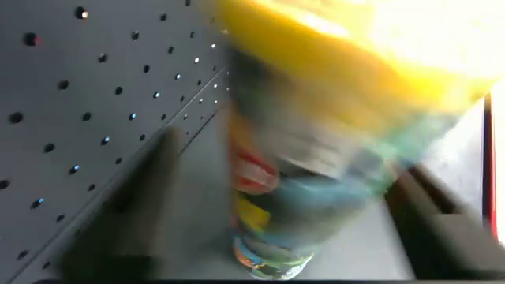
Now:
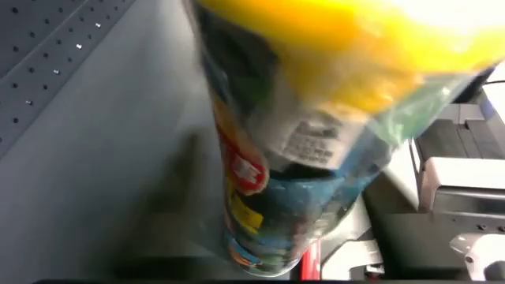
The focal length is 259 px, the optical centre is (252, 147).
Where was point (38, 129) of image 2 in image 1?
[188, 163]
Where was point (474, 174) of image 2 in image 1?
out of view
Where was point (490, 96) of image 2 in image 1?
out of view
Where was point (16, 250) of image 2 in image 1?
out of view
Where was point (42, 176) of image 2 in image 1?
[188, 224]
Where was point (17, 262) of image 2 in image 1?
out of view
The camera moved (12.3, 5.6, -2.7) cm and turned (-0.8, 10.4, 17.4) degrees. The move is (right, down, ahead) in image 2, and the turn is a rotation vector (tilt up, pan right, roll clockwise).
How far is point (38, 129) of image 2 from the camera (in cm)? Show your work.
In image 1: (188, 163)
Lens distortion: small
With the camera's turn undone = (188, 163) rotated by (0.8, -10.4, -17.4) degrees = (144, 187)
Disparity in x = 144 - 38 = 106 px
Pixels from centre = 144 - 252 = -108 px
Depth = (focal length * move right - pixels from centre * move ahead) / disparity = (259 * 12.3 - (-108) * (-2.7)) / 106 = (3185.7 - 291.6) / 106 = 2894.1 / 106 = 27.3 cm
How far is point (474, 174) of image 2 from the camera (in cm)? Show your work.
In image 1: out of view, so can't triangulate
Depth ≈ 38.2 cm
